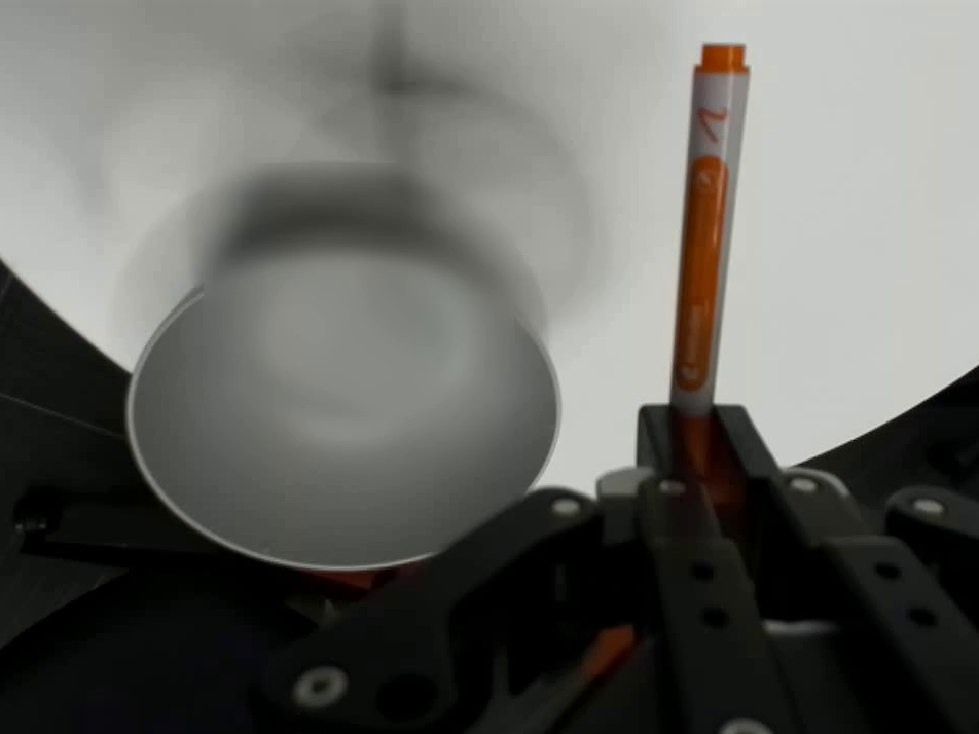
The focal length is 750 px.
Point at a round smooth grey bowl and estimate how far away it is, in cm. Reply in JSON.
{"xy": [345, 387], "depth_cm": 37.3}
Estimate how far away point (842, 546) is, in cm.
10.3
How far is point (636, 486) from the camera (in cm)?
13.8
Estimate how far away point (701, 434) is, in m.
0.160
